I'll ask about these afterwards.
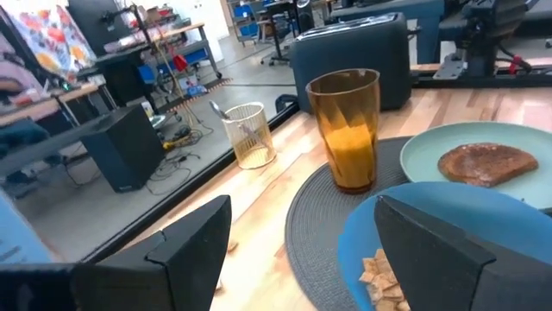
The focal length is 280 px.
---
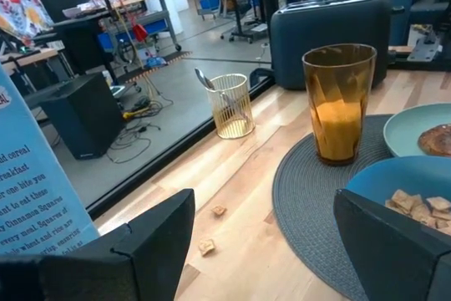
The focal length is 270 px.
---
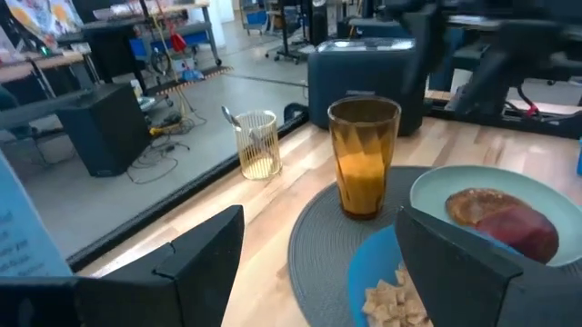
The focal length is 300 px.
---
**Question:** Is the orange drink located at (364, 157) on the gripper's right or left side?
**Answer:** right

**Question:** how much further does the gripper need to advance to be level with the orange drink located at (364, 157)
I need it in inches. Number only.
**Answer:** 10.0

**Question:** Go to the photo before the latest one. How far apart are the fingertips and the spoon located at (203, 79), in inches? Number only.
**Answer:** 15.9

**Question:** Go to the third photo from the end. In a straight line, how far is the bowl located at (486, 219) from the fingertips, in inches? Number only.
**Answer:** 9.9

